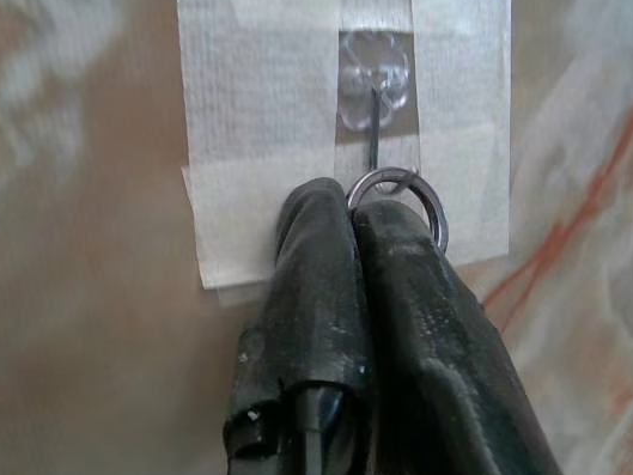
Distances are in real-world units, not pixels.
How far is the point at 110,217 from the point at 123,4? approx 39 millimeters
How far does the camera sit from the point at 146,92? The point at 146,92 sits about 88 millimeters away.
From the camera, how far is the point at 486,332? Roughly 63 millimeters from the viewpoint.
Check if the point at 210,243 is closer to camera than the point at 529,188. Yes.
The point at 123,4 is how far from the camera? It's 82 millimeters away.
